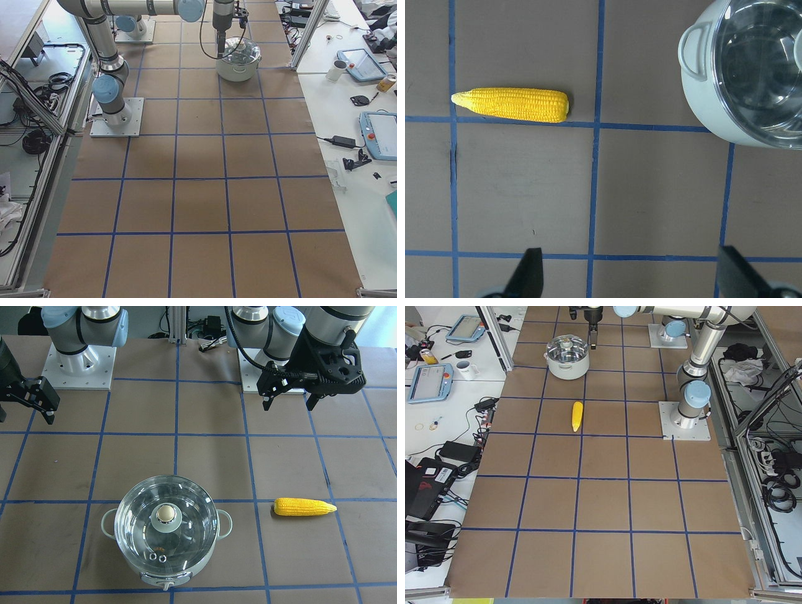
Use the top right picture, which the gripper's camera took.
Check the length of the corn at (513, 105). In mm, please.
~187 millimetres
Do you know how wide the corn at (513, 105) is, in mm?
~48 millimetres
